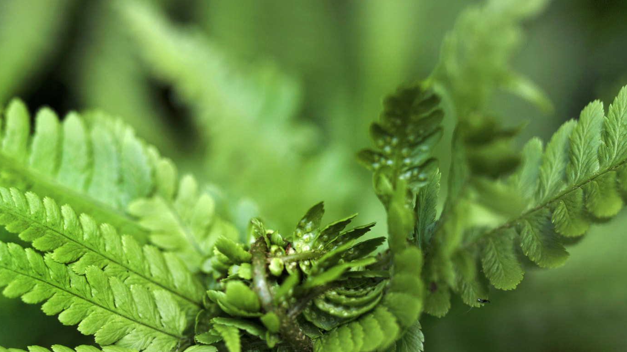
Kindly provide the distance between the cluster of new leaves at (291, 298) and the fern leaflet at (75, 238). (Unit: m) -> Roughly 0.044 m.
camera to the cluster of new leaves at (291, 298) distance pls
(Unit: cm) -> That's 12.0 cm.
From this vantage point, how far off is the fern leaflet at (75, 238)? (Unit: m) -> I'd say 0.124 m.
